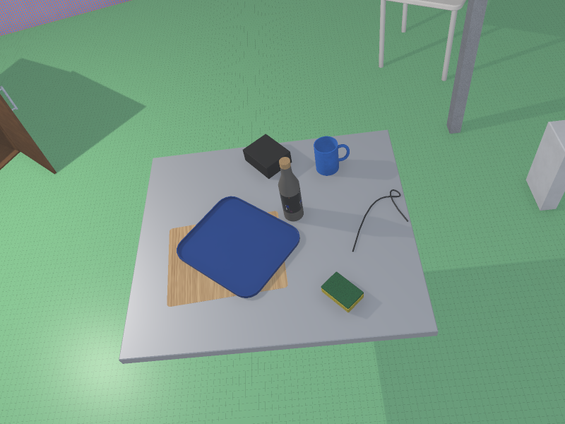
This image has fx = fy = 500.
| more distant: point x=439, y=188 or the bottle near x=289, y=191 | point x=439, y=188 |
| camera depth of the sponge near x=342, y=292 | 4 feet |
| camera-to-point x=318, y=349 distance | 6 feet |
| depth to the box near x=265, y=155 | 5 feet |
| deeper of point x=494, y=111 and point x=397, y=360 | point x=494, y=111 |
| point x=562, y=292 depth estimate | 6 feet |
